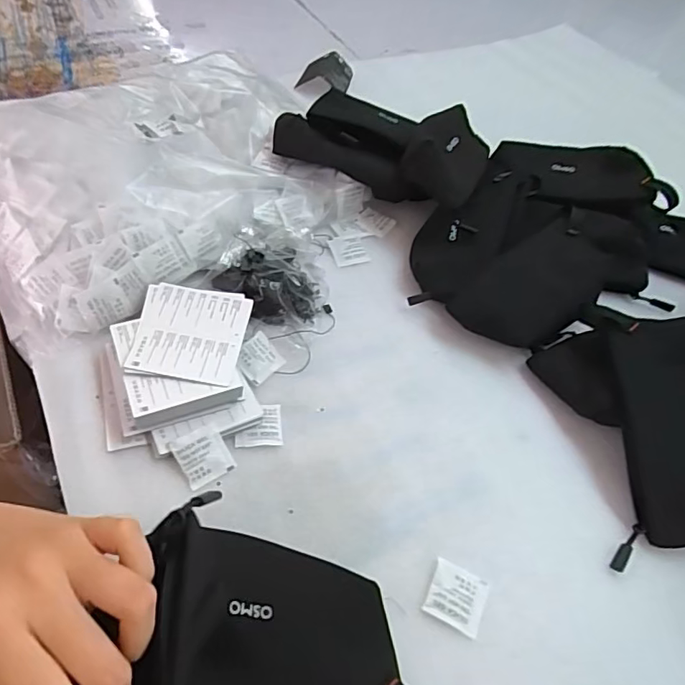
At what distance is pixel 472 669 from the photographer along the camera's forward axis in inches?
14.47

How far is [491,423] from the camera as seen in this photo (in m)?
0.492

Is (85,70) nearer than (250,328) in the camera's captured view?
No

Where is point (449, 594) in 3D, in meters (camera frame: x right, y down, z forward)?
(0.075, 0.180, 0.389)

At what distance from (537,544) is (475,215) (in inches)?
13.99

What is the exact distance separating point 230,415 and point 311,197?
0.298m

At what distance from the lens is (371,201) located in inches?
25.61

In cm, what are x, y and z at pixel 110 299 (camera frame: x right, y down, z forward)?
(-21.7, -4.1, 46.8)

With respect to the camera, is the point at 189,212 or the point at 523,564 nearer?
the point at 523,564

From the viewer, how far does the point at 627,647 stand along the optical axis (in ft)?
1.307

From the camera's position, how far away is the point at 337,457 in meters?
0.444

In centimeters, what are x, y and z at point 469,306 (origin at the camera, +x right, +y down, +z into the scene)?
(12.7, -3.7, 54.9)

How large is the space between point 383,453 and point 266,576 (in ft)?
0.516

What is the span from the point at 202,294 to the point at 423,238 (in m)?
0.277

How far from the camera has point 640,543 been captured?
0.440 meters

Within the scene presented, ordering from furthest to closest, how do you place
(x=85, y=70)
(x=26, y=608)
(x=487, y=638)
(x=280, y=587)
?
(x=85, y=70) > (x=487, y=638) > (x=280, y=587) > (x=26, y=608)

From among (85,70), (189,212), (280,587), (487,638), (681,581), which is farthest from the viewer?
(85,70)

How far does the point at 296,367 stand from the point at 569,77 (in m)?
0.946

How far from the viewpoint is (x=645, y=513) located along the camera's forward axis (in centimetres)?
44.7

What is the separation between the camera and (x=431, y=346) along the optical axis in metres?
0.539

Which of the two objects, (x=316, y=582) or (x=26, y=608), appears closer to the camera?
(x=26, y=608)

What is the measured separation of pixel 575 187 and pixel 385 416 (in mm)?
409

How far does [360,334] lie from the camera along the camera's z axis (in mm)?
530
